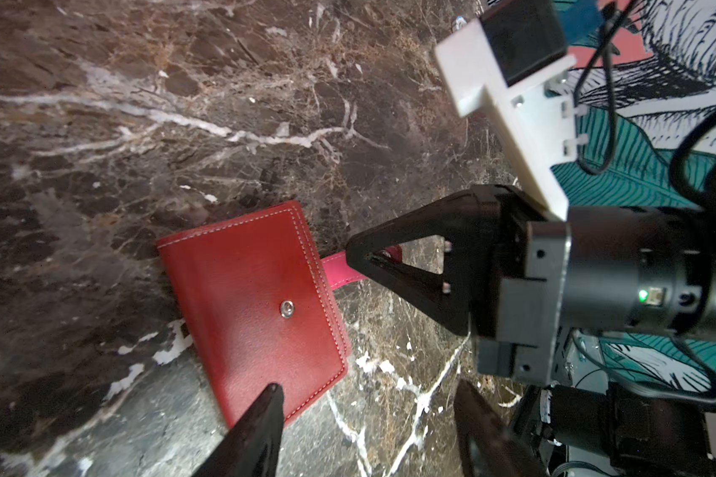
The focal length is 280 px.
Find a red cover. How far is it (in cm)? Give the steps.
Pixel: (246, 263)
Opposite edges: (227, 221), (298, 413)
Size in pixels = √((298 − 227)² + (413 − 221)²) = 205 px
True size ≈ 10.4 cm
Distance from the camera = focal length × true size ÷ size in pixels = 280 × 10.4 ÷ 205 = 14.2 cm
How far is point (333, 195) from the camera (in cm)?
21.1
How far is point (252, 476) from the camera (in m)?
0.075
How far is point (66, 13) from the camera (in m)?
0.128
